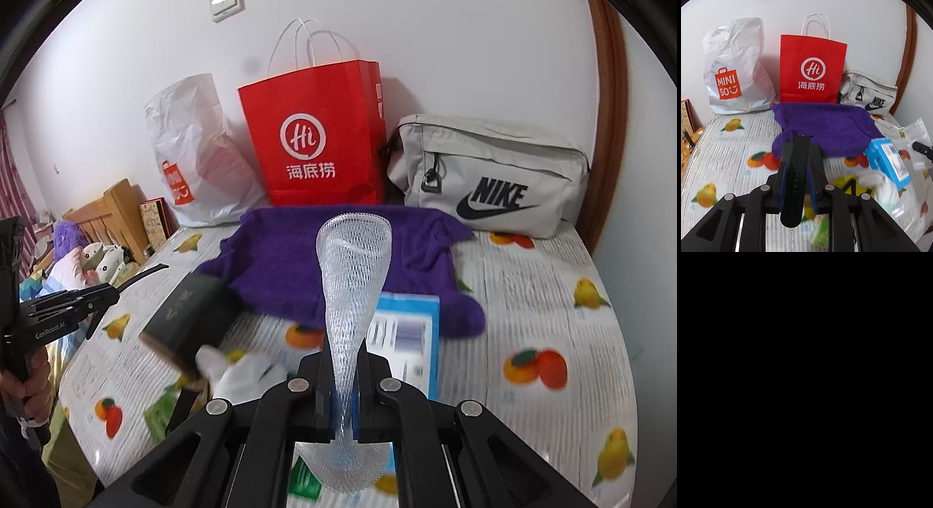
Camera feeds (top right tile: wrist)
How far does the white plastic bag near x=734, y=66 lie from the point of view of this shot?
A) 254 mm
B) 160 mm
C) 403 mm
A) 254 mm
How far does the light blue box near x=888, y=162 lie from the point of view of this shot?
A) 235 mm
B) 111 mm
A) 235 mm
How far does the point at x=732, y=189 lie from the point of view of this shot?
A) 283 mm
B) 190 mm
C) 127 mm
B) 190 mm
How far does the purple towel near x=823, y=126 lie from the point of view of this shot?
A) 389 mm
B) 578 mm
A) 389 mm
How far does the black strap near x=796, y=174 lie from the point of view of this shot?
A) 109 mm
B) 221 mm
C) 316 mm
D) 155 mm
A) 109 mm
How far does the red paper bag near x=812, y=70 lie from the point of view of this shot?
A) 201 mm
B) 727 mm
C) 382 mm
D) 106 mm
C) 382 mm
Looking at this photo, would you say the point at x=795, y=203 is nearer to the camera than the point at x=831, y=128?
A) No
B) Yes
B) Yes
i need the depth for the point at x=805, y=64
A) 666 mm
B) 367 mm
B) 367 mm
